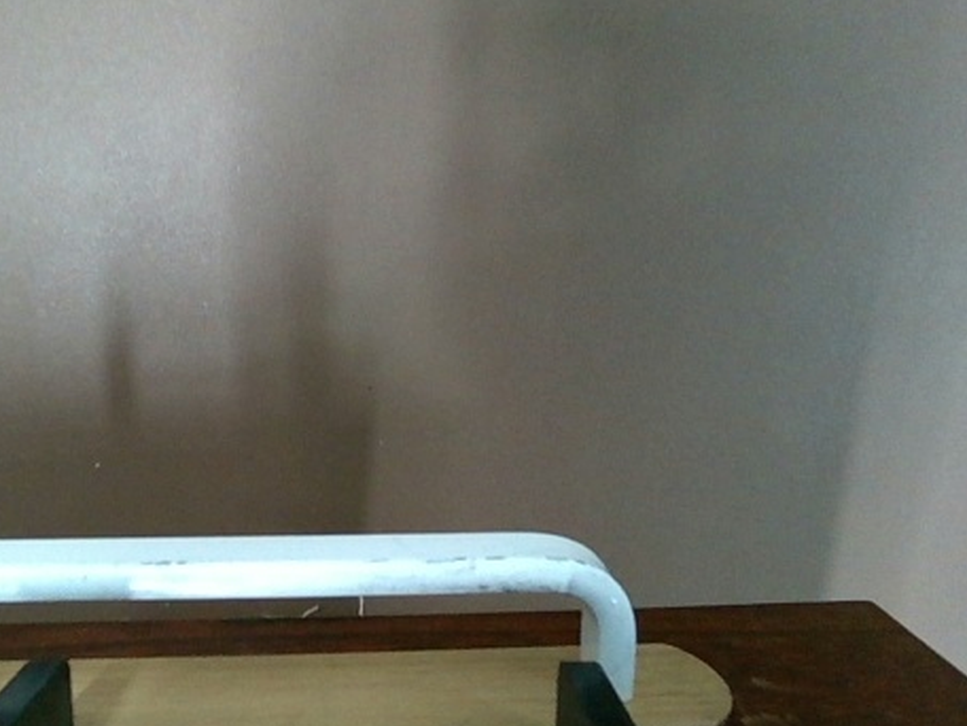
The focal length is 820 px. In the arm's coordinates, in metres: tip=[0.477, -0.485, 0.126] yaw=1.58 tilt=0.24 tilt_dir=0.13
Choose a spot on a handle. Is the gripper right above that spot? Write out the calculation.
Handle: at (181, 580)
Going straight down, the gripper lands at: (313, 685)
Error right in the picture ≈ -0.024 m
Error up in the picture ≈ 0.028 m
Picture right, in the arm's axes = (cos(yaw), sin(yaw)) = (cos(1.58), sin(1.58)) = (-0.009, 1.000)
Picture up, in the arm's axes = (-sin(yaw), cos(yaw)) = (-1.000, -0.009)
Move = error right × picture right + error up × picture up = -0.024 × (-0.009, 1.000) + 0.028 × (-1.000, -0.009) = (-0.028, -0.024) m
New position = tip + move = (0.477, -0.485) + (-0.028, -0.024) = (0.449, -0.509) m
Length of the move = √((-0.028)² + (-0.024)²) = 0.037 m
Lined up (within 0.02 m)? 0.037 ≥ 0.02, so no
